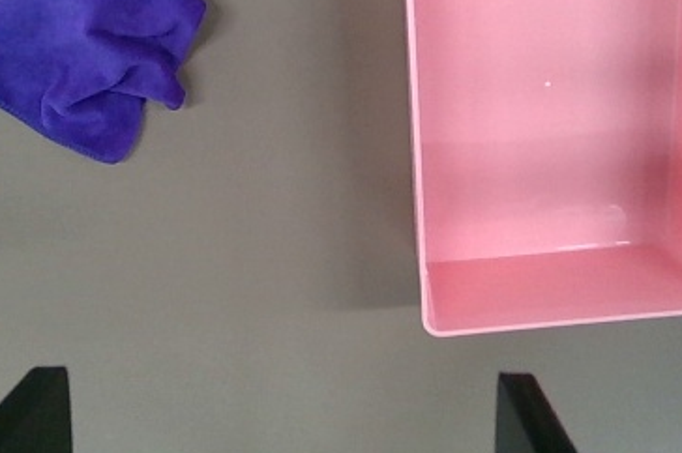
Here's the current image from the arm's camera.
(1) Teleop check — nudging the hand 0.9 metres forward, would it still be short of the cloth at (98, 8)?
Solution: no
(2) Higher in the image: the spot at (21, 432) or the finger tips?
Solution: the finger tips
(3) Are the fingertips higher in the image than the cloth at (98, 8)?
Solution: no
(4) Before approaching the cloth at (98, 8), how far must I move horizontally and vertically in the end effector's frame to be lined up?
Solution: 162 millimetres to the left, 100 millimetres up
